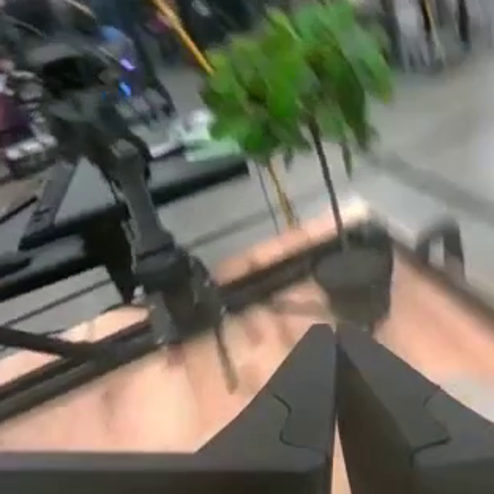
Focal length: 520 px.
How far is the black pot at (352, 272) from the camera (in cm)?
69.8
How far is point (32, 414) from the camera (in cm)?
77.7
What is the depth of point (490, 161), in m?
2.929
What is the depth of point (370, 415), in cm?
7.7
